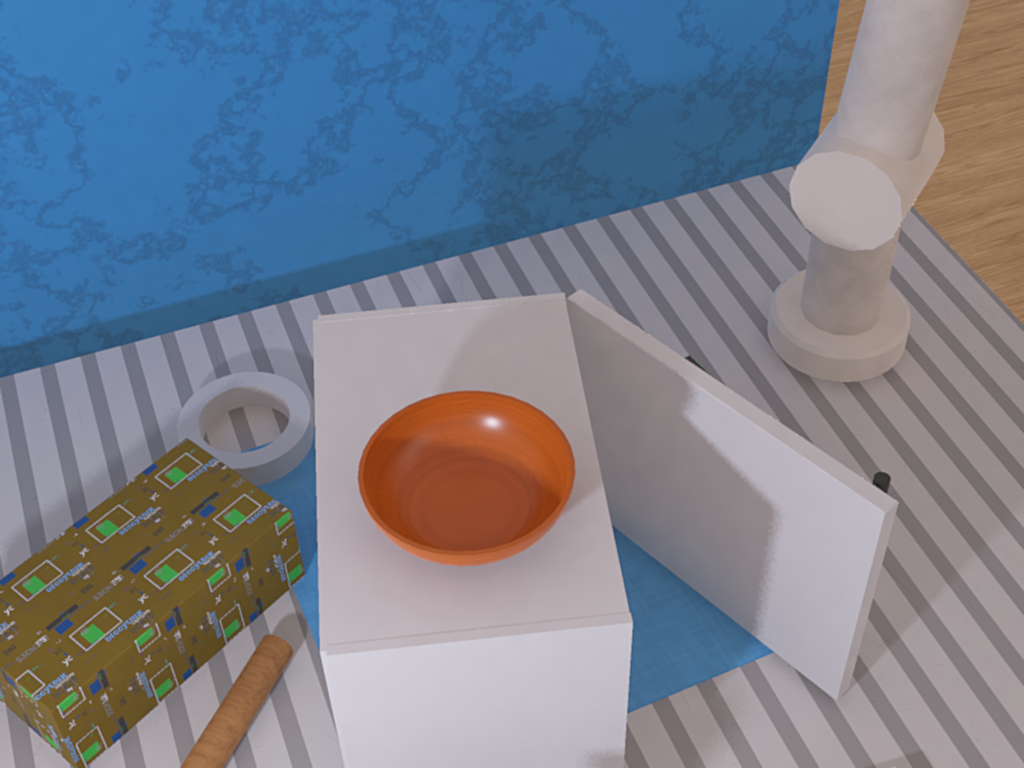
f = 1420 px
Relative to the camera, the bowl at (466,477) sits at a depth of 87.5 cm.
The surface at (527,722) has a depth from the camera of 86.5 cm.
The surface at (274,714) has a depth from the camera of 101.0 cm.
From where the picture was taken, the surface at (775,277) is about 132.2 cm away.
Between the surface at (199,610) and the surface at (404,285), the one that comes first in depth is the surface at (199,610).
